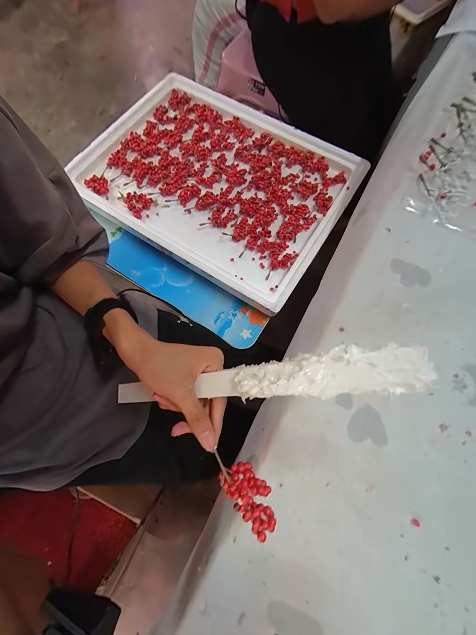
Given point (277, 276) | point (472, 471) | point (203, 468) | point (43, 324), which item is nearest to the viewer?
point (472, 471)

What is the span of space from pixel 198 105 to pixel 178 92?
0.231 ft

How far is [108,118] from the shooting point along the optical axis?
1364mm

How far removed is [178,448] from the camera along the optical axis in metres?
0.429

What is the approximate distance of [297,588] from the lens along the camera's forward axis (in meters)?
0.236

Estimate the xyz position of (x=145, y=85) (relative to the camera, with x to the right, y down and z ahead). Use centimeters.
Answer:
(-59.4, -149.3, 152.1)

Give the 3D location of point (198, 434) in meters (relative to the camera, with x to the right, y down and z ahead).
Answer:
(-0.039, 0.114, 0.231)

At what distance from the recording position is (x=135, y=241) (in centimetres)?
56.1

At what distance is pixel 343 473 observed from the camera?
0.860ft

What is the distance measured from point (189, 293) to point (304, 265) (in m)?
0.255

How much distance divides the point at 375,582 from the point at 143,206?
714mm

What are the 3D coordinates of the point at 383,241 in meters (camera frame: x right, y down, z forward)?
(0.206, -0.108, 0.335)

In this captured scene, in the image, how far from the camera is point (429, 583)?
0.240 metres

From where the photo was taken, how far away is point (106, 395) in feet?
1.141

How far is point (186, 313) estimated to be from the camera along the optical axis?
509mm

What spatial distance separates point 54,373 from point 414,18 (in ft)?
6.844

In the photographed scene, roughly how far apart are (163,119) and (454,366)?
829mm

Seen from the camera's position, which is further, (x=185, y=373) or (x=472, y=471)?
(x=472, y=471)

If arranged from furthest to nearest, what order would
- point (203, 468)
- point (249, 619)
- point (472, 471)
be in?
point (203, 468) > point (472, 471) > point (249, 619)

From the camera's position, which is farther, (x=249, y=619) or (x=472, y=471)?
(x=472, y=471)

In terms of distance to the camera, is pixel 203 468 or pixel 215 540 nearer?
pixel 215 540

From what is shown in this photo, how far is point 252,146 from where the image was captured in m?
0.615

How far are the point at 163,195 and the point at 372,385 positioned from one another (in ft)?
1.948
